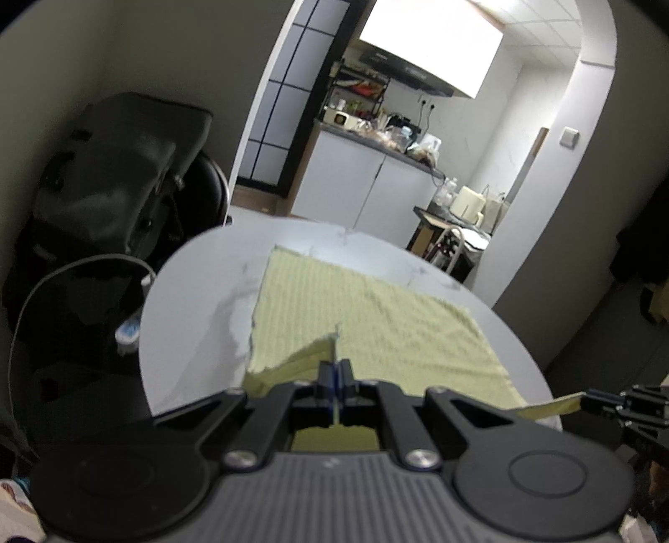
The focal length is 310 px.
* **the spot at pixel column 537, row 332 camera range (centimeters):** 140.0
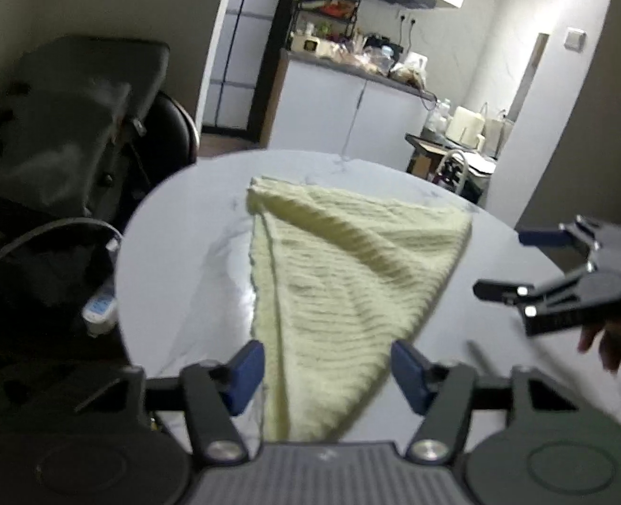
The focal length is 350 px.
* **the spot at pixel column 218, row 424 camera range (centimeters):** 6.8
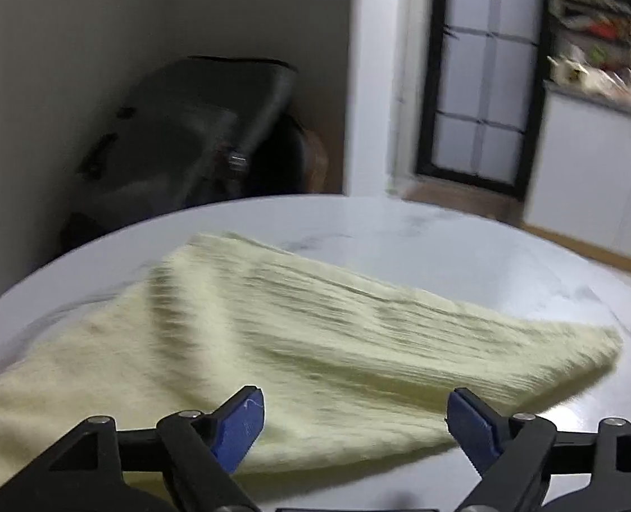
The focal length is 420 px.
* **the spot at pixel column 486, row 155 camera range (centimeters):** 228.4
